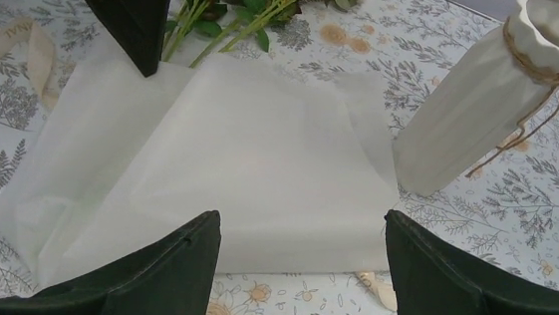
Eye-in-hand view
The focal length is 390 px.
Operator: Would pushing the vase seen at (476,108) toward the gripper mean moving it leftward in the camera's view?
Robot: Yes.
Operator: If the gripper's shell got scuffed by the vase, which side, right or left in the camera's view, would the scuff least likely be on?
Robot: Left.
Operator: Which way, right or left, is the wrong direction to pan the camera to centre the white wrapping paper seen at (91,197)?
Robot: Right.
